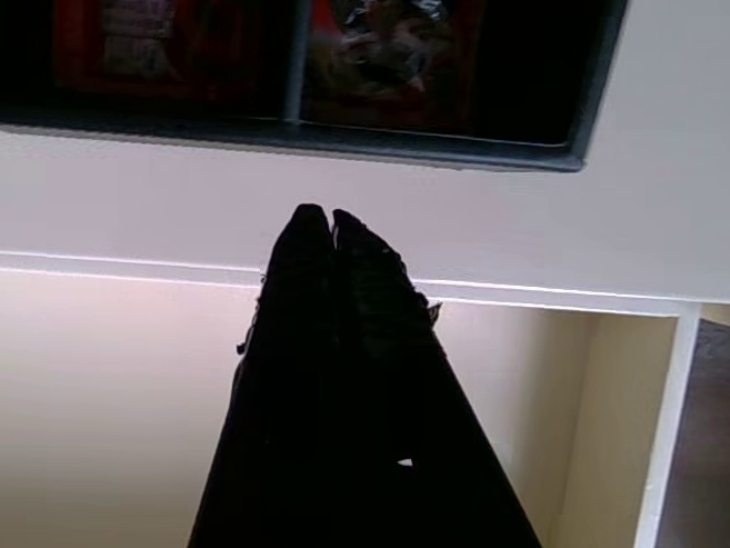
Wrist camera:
**I need to know which of pixel column 429, row 30 and pixel column 590, row 299 is farther from the camera. Answer in a sentence.**
Between pixel column 590, row 299 and pixel column 429, row 30, the one that lies farther from the camera is pixel column 590, row 299.

**Pixel column 327, row 108 vs pixel column 587, row 290: is the first one farther from the camera? True or false?**
False

**Pixel column 149, row 325 — depth, in centimetres? Answer in a sentence.**
Pixel column 149, row 325 has a depth from the camera of 34.9cm.

**What's the camera depth reading for pixel column 421, row 75, in centimetres? Answer in a sentence.**
The camera is separated from pixel column 421, row 75 by 23.1cm.

**From the camera, how far is pixel column 296, row 191, in centimetres? Answer in a sentence.**
Pixel column 296, row 191 appears at a camera distance of 22.7cm.

